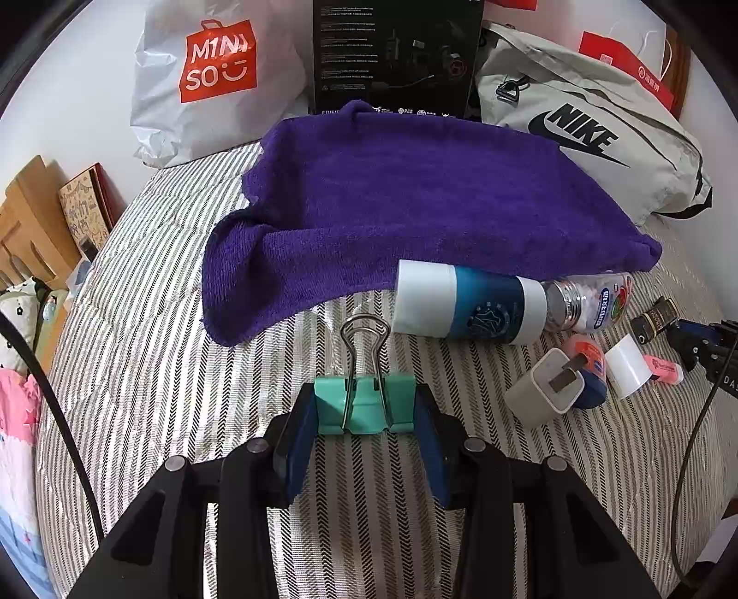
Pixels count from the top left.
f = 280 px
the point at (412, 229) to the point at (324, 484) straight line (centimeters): 12.5
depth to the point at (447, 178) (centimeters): 22.5
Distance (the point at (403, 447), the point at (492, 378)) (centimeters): 5.7
